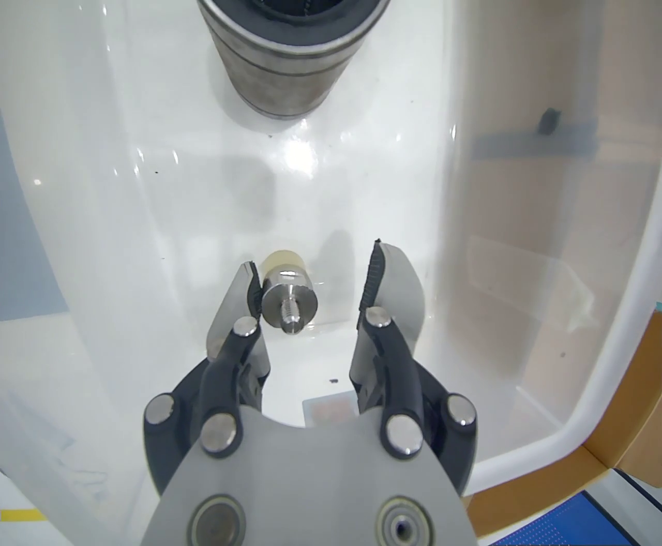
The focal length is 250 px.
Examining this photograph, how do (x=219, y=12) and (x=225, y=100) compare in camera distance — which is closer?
(x=219, y=12)

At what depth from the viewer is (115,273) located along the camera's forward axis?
5.03 inches

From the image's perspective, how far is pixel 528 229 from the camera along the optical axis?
10.5 centimetres

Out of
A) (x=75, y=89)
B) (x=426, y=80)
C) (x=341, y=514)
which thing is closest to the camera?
(x=341, y=514)

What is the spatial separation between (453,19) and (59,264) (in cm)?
24.0

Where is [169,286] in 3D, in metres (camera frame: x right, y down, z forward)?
(-0.086, 0.014, 0.139)

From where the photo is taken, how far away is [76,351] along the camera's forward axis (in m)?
0.148

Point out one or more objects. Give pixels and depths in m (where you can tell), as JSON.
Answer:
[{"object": "stud", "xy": [287, 302]}, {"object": "bearing", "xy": [289, 57], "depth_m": 0.058}]

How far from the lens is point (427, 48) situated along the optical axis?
121mm

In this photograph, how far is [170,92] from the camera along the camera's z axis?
0.356 ft

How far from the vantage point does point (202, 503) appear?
4.5cm

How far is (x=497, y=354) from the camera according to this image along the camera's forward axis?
13.2 centimetres

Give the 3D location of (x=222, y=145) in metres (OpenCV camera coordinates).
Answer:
(-0.049, -0.057, 0.120)

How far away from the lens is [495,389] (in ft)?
0.446

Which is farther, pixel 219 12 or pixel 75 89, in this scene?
pixel 75 89

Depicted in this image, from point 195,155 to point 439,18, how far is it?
14.2cm

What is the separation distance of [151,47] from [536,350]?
0.221 metres
